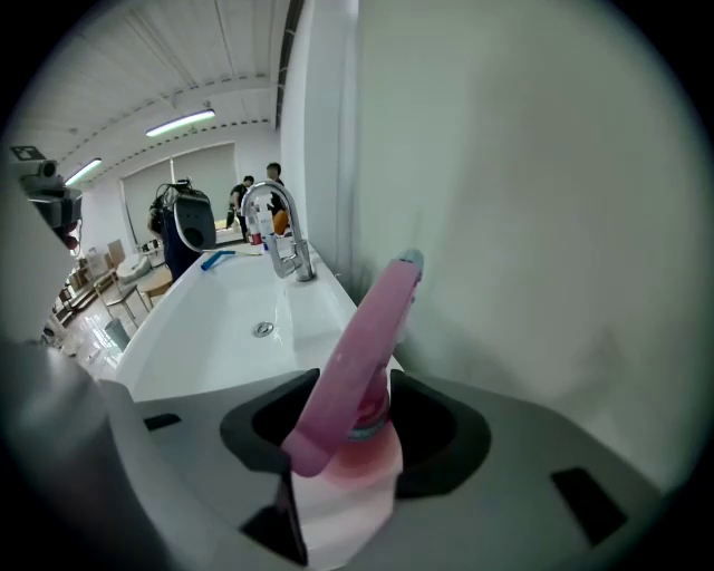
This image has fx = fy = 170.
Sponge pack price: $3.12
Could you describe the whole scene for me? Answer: A gray and black gripper holds a pink object in front of a long white sink with a curved metal faucet. A pale wall fills the right side, while a bright room with people, chairs and ceiling lights stretches away on the left. The round edges of the lens are dark.
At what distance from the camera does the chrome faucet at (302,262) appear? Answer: About 0.399 meters.
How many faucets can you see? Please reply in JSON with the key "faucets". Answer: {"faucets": 1}
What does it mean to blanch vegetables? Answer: Boil them briefly, then cool them in ice water.
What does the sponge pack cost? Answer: $3.12
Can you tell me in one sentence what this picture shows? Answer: A fisheye view from a gripper holding a pink object beside a white sink, with a room and a few people in the background.
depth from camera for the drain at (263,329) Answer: Somewhere near 0.380 meters.
